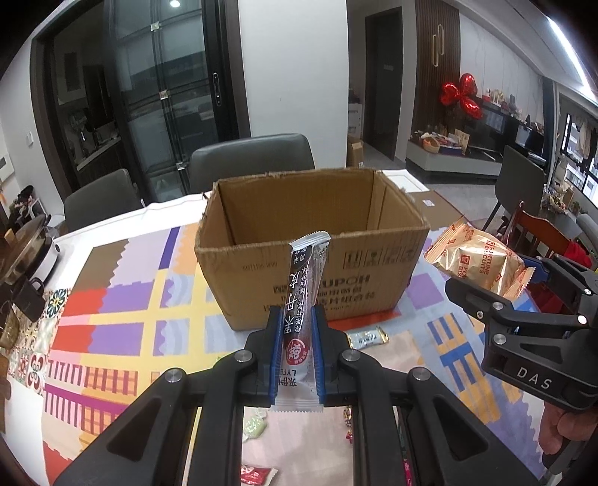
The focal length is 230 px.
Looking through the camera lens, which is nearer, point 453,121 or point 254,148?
point 254,148

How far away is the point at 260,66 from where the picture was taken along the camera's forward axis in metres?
0.923

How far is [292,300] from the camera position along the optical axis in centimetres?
12.2

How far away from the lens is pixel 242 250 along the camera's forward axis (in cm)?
19.5

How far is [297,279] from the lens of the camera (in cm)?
12.9

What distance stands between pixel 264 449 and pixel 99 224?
802 mm

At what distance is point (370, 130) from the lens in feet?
10.121

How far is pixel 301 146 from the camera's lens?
638 mm

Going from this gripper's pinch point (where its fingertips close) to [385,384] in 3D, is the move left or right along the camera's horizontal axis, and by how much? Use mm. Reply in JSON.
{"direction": "right", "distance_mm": 30}

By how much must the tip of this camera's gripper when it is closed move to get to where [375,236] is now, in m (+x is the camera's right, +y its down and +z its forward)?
(0.072, -0.051, 0.069)

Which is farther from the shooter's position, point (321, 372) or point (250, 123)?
point (250, 123)

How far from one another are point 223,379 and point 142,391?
28.9cm

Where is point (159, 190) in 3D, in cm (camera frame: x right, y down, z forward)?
(-101.1, -47.2, 142.8)

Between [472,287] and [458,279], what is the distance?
0.014 m

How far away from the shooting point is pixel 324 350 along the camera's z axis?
86mm

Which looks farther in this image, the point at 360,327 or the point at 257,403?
the point at 360,327

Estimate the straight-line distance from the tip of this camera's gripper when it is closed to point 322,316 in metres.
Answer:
0.025

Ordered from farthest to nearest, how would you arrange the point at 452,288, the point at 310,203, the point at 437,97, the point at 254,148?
1. the point at 437,97
2. the point at 254,148
3. the point at 310,203
4. the point at 452,288

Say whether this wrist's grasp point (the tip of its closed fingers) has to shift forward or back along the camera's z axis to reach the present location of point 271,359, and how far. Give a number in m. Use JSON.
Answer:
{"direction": "back", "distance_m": 0.049}

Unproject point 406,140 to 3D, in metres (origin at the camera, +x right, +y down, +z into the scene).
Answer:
(1.283, -1.322, 2.210)

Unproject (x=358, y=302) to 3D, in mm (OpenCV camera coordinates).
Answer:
(77, 60, 275)

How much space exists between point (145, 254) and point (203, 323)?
0.824 feet

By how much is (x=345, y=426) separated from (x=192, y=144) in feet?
5.208

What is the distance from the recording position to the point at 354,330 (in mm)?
293

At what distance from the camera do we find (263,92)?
40.82 inches

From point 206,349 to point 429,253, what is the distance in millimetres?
289

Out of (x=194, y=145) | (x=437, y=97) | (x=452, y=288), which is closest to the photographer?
(x=452, y=288)
